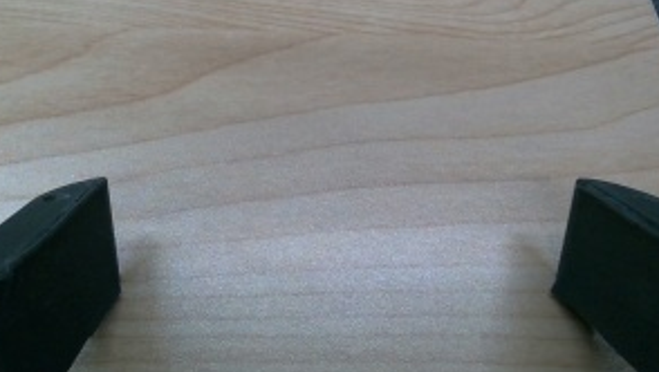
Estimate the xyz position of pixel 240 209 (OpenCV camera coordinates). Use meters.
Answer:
(-0.019, 0.005, 0.106)

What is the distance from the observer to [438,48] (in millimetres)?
129

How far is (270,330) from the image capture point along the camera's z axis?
0.10 m

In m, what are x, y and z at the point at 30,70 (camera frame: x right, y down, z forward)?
(-0.076, -0.029, 0.118)

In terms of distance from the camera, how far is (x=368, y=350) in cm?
9.5

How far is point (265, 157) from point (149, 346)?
46mm

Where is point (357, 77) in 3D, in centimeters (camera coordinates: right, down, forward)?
(0.7, -2.8, 12.3)

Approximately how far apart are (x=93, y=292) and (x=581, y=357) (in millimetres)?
90

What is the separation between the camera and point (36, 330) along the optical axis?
0.06 meters

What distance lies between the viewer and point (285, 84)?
0.397 ft

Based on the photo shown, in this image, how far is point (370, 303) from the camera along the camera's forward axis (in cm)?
9.9

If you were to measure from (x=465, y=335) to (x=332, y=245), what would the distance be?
0.03m

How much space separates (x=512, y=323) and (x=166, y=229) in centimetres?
7.3

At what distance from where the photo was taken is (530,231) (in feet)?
0.35

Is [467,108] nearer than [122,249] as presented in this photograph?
No

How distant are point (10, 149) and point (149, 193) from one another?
36 millimetres

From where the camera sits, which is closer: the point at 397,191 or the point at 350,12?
the point at 397,191

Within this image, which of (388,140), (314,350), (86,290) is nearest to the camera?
(86,290)

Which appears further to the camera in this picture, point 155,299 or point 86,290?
point 155,299

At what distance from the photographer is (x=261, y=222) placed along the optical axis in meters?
0.10

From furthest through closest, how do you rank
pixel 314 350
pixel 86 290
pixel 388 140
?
pixel 388 140, pixel 314 350, pixel 86 290

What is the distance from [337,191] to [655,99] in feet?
0.28

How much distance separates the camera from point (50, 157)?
0.11 m
